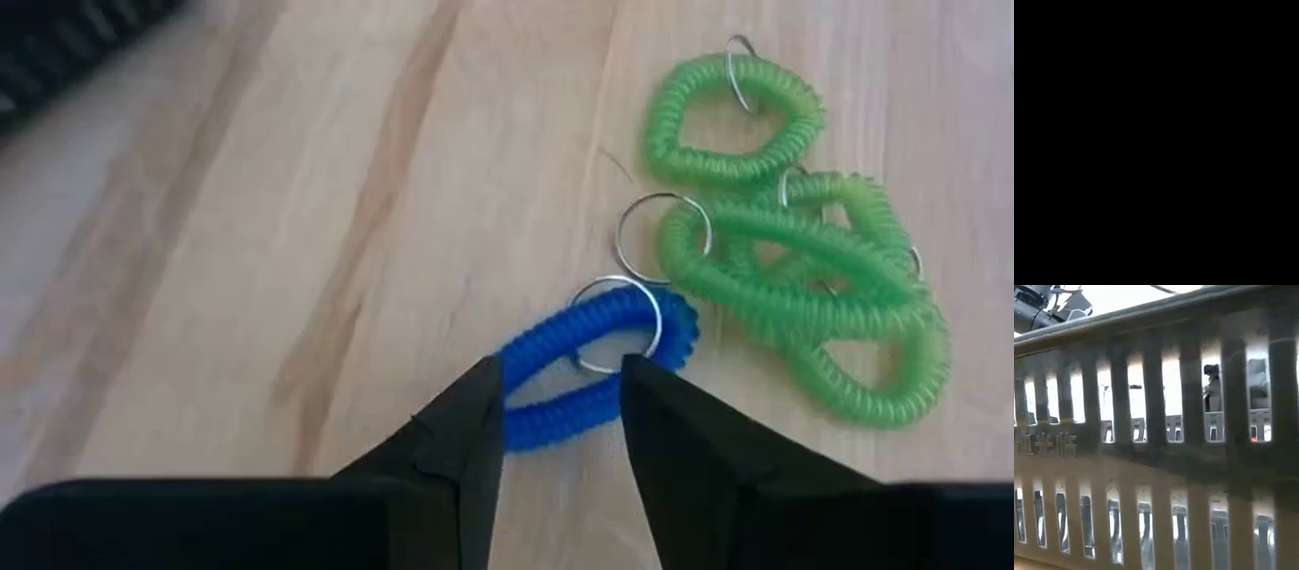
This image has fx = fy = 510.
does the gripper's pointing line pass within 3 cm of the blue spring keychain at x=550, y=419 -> Yes.
